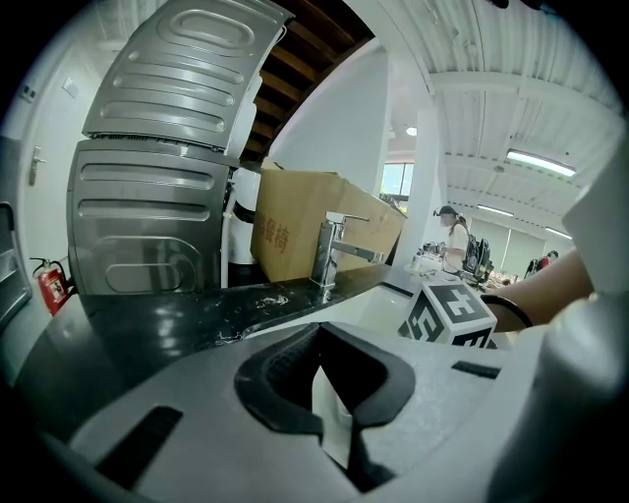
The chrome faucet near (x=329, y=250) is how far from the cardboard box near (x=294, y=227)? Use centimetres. Approximately 16.9 centimetres
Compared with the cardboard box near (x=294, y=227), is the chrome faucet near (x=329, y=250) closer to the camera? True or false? True
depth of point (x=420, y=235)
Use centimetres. Approximately 137.7 centimetres
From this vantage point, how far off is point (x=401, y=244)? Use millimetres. Approximately 1519 millimetres
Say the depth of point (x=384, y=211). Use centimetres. Approximately 51.2 centimetres
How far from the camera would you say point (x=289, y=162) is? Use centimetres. Approximately 153.0 centimetres
